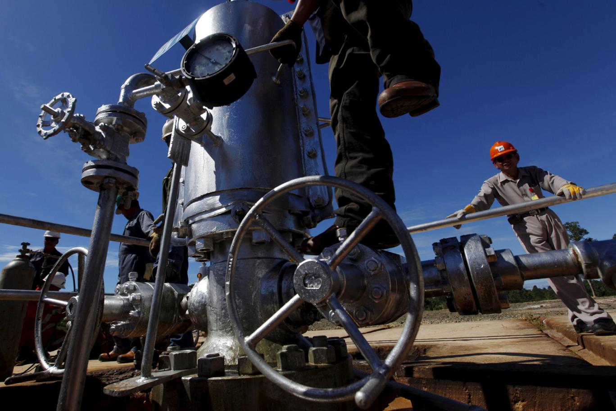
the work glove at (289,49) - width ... 0.13 m.
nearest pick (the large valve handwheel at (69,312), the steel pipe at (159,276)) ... The steel pipe.
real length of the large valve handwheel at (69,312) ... 0.57 m.
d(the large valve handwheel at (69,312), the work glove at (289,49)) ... 1.43 m.
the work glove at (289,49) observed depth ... 1.71 m.
